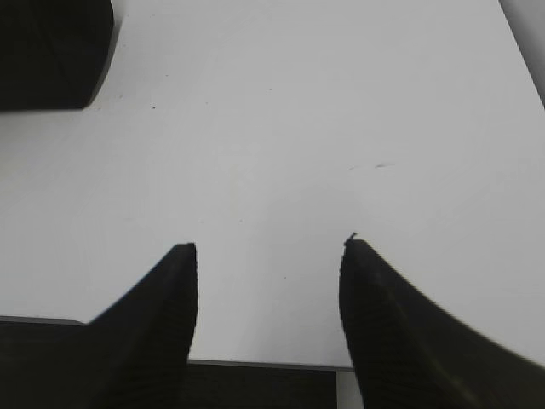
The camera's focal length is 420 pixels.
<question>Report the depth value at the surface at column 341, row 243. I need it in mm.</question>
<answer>337 millimetres</answer>
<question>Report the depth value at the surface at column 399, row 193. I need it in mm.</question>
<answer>360 millimetres</answer>
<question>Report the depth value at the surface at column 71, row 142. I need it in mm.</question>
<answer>401 millimetres</answer>
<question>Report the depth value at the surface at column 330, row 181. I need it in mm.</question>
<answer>369 millimetres</answer>
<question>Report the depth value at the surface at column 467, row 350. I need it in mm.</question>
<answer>70 millimetres</answer>
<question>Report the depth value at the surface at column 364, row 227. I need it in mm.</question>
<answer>344 millimetres</answer>
